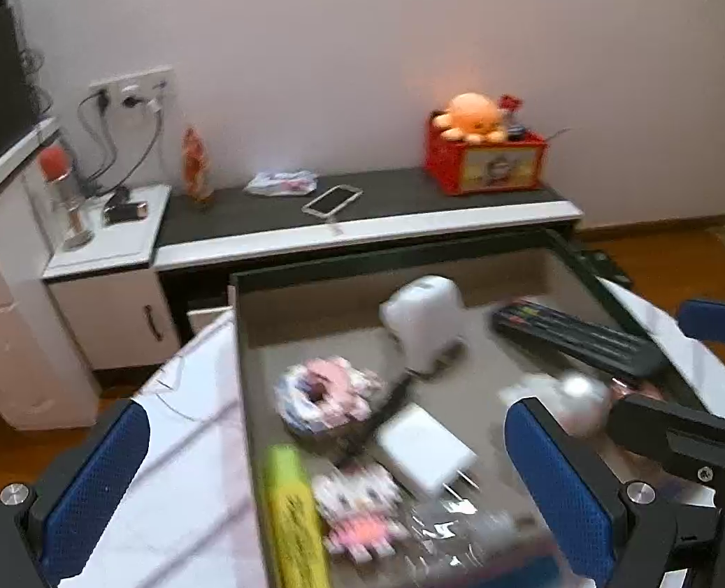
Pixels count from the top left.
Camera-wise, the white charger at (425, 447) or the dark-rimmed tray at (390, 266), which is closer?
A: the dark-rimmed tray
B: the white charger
B: the white charger
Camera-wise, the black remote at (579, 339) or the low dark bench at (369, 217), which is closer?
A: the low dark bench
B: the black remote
B: the black remote
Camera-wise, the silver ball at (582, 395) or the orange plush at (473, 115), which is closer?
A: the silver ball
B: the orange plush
A: the silver ball
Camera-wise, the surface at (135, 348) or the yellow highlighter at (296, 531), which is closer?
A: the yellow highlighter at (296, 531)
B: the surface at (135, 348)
A: the yellow highlighter at (296, 531)
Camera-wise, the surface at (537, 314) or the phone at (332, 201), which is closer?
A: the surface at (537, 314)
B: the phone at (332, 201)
A: the surface at (537, 314)
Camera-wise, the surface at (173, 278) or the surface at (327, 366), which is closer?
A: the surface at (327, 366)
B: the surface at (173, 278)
A: the surface at (327, 366)
